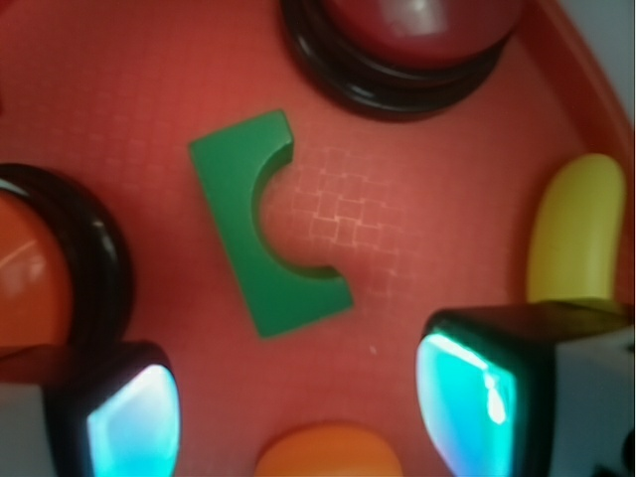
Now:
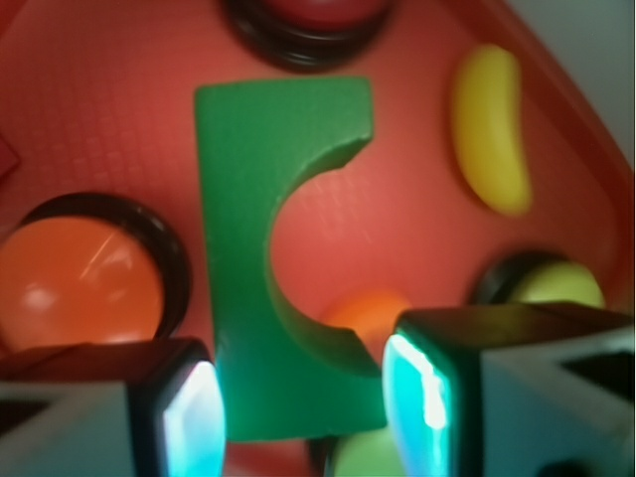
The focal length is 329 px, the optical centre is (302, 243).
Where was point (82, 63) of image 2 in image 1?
[104, 25]
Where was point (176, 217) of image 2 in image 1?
[139, 235]
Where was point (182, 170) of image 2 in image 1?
[167, 182]
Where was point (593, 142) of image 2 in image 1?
out of view
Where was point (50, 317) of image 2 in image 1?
out of view
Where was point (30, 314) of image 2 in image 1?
out of view
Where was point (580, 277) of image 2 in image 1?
out of view
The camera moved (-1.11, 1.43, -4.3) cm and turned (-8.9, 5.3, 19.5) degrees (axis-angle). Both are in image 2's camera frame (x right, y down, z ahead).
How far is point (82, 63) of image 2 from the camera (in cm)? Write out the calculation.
In image 1: (104, 25)
Lens distortion: too large to triangulate
Depth ≈ 13.6 cm
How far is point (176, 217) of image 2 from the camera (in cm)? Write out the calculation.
In image 1: (139, 235)
Lens distortion: small
Without the rotation = (139, 235) rotated by (8.9, -5.3, -19.5) degrees = (98, 246)
Disparity in x = 98 - 176 = -78 px
Pixels from centre = 98 - 302 = -204 px
Depth = (focal length * move right - pixels from centre * move ahead) / disparity = (329 * (-1.11) - (-204) * (-4.3)) / (-78) = (-365.19 - 877.2) / (-78) = -1242.39 / (-78) = 15.9 cm
